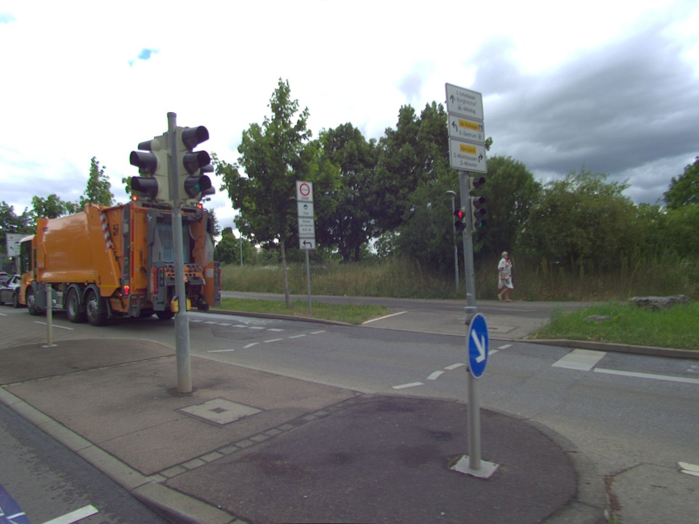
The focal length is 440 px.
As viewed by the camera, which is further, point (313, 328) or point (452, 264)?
point (452, 264)

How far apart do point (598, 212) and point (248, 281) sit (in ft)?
56.9

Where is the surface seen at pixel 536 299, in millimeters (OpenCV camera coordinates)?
(6310, 1238, 15166)

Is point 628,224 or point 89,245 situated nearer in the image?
point 89,245

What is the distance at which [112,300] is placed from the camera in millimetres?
11033

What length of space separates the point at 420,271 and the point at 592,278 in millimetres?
6342

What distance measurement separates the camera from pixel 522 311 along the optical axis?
488 inches

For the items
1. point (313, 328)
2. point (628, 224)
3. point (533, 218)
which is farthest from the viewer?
point (533, 218)

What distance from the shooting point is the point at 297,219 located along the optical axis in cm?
1502

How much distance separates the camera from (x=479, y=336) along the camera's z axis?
9.29 metres

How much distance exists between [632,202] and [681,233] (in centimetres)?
186

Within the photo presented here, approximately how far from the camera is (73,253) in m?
12.6

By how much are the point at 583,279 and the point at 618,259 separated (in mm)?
1883

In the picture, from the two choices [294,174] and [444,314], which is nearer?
[444,314]

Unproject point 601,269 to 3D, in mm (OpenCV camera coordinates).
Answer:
(8819, 240, 15803)

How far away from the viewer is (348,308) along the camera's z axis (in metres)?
15.0

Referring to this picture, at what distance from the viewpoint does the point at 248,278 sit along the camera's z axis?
24.6 metres

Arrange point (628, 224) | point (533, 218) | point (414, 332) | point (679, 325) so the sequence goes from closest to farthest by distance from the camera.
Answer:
point (679, 325) → point (414, 332) → point (628, 224) → point (533, 218)

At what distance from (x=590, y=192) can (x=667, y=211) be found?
3.59m

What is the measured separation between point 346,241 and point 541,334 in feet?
61.8

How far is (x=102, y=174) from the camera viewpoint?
24734mm

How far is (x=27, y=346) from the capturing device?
8686 mm

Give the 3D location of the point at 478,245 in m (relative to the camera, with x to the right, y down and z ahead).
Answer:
(4.77, -0.60, 16.50)
